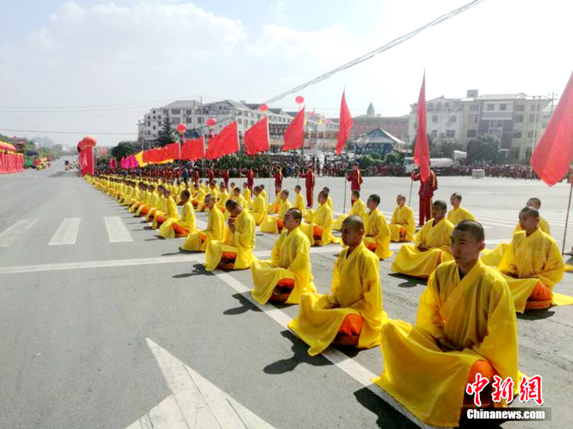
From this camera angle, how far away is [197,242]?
9.68 metres

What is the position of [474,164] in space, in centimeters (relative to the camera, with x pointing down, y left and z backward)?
(-770, -2910, -6481)

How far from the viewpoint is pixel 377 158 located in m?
58.5

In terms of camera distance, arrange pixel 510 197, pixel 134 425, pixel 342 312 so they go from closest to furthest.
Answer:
pixel 134 425
pixel 342 312
pixel 510 197

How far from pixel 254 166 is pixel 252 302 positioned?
146 feet

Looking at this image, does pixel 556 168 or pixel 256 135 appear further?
pixel 256 135

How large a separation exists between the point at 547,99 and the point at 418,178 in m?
74.8

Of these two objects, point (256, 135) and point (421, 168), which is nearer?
point (421, 168)

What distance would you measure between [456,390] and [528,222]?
3647 mm

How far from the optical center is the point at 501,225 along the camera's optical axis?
13.8 metres

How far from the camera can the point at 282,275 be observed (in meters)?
5.89

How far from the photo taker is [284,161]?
194 feet

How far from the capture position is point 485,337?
320 centimetres

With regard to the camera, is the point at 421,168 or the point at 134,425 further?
the point at 421,168

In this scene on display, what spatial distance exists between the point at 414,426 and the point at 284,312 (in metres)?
2.73

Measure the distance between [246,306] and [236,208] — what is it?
82.2 inches

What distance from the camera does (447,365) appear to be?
3180 millimetres

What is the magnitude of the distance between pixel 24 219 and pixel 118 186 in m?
11.4

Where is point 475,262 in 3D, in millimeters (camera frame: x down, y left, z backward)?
(381, -1486, -3297)

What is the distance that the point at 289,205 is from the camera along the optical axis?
40.5 ft

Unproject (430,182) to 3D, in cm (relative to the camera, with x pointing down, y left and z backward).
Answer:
(-102, -465, -1356)

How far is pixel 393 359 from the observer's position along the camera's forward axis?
3.64 metres

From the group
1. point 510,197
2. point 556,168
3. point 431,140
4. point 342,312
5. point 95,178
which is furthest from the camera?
point 431,140
